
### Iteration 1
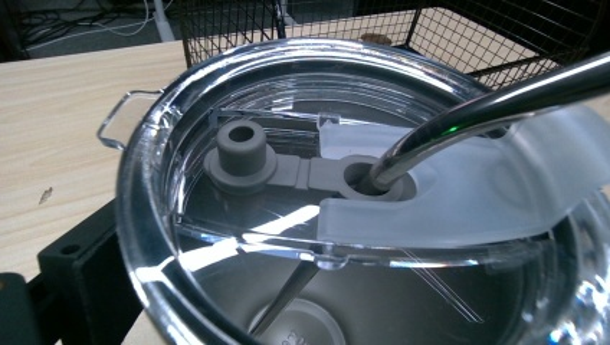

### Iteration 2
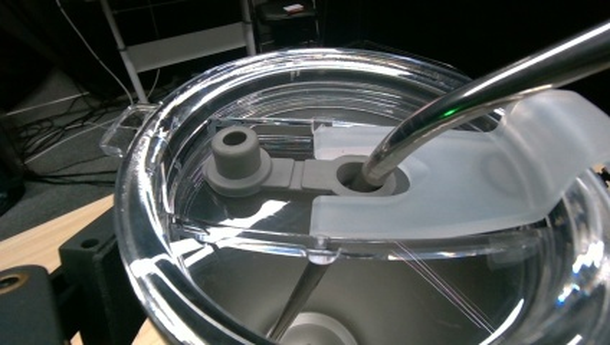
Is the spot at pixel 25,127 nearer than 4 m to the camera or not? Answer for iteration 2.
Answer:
yes
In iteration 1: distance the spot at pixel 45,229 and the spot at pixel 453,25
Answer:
0.670 m
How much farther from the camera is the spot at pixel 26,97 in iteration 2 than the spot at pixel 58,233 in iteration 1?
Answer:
1.647 m
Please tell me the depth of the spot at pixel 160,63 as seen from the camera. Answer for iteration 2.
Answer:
1.872 m
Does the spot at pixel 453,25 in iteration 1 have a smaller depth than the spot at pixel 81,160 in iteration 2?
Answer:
yes
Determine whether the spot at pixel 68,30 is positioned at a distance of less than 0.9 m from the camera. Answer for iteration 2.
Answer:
no
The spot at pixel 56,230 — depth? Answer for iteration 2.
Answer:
0.408 m
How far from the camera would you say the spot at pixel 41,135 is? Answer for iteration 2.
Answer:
1.792 m
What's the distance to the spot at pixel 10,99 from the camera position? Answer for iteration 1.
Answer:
0.303 m
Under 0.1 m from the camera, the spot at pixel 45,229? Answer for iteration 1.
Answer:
no
